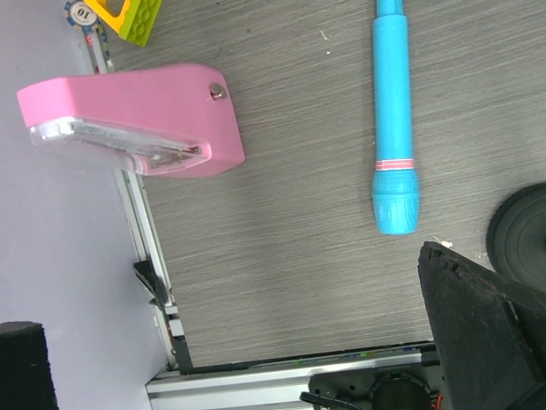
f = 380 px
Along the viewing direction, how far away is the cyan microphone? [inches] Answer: 13.8 inches
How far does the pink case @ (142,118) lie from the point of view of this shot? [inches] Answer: 10.7 inches
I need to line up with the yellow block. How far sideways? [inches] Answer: 8.1 inches left
